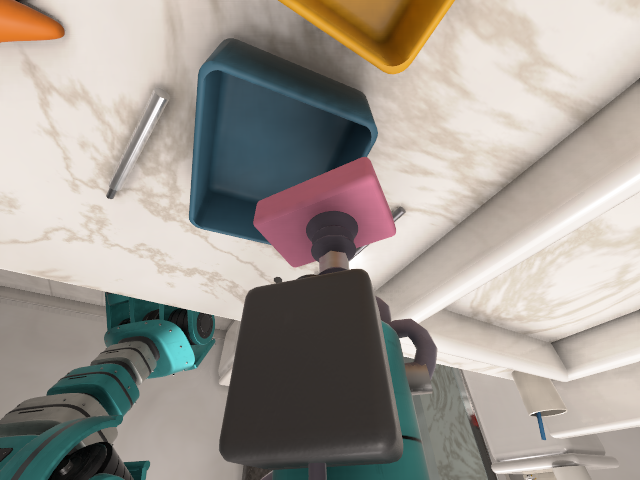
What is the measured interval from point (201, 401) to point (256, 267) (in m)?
2.16

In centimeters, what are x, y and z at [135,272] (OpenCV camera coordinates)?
(-21.8, 3.8, 33.5)

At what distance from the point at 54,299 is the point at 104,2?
2531 mm

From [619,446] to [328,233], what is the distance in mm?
2289

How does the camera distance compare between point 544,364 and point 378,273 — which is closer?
point 378,273

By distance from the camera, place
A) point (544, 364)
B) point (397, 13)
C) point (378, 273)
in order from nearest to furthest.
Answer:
point (397, 13) → point (378, 273) → point (544, 364)

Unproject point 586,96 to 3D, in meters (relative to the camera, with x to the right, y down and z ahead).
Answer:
(0.187, -0.101, 0.199)

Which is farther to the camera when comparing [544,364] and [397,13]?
[544,364]

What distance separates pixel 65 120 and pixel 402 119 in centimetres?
24.3

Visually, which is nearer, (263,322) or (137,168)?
(263,322)

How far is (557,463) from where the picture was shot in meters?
1.11

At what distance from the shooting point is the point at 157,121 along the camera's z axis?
0.20 metres

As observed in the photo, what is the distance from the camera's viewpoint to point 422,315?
0.30 metres

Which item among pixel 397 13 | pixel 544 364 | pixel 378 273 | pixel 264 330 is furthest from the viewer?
pixel 544 364

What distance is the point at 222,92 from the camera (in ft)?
0.61

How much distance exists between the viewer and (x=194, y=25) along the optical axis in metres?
0.17

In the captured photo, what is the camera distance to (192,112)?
0.20m

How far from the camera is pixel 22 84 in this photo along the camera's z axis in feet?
0.61

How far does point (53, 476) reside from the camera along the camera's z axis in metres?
0.37

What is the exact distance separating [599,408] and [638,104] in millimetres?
679

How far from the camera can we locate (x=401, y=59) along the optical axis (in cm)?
14.0

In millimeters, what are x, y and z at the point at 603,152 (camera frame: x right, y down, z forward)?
(195, -60, 195)

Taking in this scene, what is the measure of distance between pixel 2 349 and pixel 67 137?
7.746 ft
